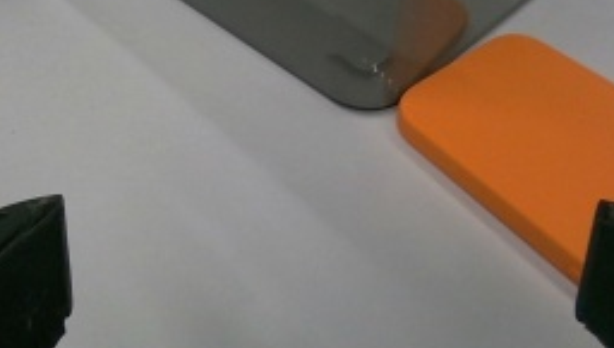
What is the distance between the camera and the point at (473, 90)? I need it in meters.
~0.203 m
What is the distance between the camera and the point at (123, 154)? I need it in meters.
~0.198 m
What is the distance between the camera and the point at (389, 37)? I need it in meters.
~0.232 m
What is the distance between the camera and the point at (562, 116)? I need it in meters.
~0.194 m
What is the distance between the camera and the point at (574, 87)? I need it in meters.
~0.203 m
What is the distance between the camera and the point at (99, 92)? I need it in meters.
~0.218 m
